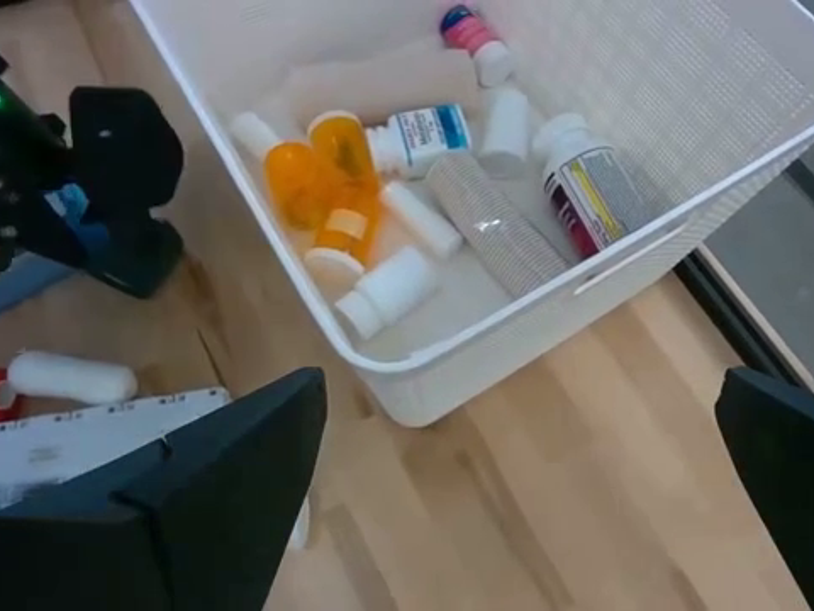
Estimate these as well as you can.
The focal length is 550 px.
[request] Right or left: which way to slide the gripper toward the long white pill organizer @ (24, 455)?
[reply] For the long white pill organizer @ (24, 455), it's left.
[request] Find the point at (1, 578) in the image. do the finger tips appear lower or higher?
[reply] The finger tips are higher in the image.
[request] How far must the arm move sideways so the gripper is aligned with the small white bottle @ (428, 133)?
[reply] It's 5.7 centimeters left.
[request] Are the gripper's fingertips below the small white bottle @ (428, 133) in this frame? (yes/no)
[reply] Yes.
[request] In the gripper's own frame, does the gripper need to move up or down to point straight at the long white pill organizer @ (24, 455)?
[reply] In the gripper's frame, pointing straight at the long white pill organizer @ (24, 455) requires the gripper to move down.
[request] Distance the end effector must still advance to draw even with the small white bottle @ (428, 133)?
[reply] It's 38.0 centimeters.
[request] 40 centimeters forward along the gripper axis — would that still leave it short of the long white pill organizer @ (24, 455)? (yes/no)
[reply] no
